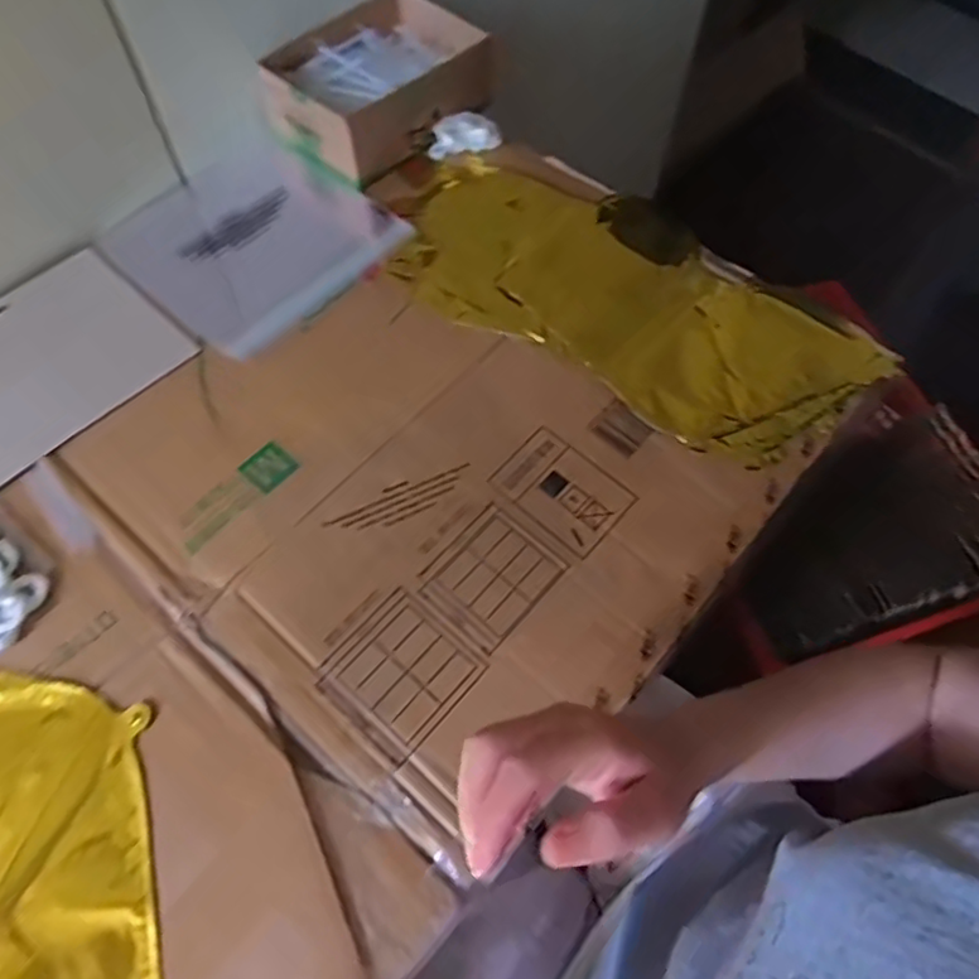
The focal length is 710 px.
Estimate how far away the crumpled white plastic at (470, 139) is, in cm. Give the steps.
Edges: (428, 151), (501, 136)
True size ≈ 7.2 cm
Size in pixels = √((501 − 428)² + (151 − 136)²) = 75 px
Distance from the camera = focal length × true size ÷ size in pixels = 710 × 7.2 ÷ 75 = 68.2 cm
